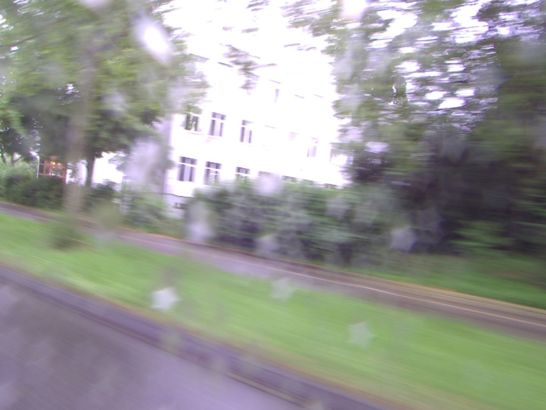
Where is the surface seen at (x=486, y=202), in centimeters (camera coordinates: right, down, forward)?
(699, -7, 1301)

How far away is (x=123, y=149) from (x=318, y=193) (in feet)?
45.8

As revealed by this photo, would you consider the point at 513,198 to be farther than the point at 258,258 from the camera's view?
Yes

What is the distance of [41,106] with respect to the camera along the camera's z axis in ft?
60.6

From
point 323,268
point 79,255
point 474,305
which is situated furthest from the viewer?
point 323,268

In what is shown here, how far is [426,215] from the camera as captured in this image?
43.2ft

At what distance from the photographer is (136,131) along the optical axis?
2003 cm

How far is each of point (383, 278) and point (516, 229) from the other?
7630 mm

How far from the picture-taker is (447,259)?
13085 mm

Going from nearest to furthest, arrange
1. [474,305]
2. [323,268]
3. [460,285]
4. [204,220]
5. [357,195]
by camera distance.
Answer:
[474,305], [460,285], [323,268], [357,195], [204,220]

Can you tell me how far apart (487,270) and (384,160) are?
510 centimetres

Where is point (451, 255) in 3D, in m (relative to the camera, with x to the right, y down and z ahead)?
(6.41, 1.76, 14.13)

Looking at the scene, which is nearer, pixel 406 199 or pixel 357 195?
pixel 357 195

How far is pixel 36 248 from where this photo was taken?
788 centimetres

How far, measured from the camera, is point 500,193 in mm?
14278

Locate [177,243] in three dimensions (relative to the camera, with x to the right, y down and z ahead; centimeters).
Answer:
(-345, 133, 1327)

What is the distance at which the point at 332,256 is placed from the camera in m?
12.1

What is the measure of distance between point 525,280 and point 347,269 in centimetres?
491

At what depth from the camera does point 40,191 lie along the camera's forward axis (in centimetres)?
2164

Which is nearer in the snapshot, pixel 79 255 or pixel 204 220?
pixel 79 255

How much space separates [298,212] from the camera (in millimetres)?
11687

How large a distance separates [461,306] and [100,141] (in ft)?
59.1

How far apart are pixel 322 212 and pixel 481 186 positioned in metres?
5.36
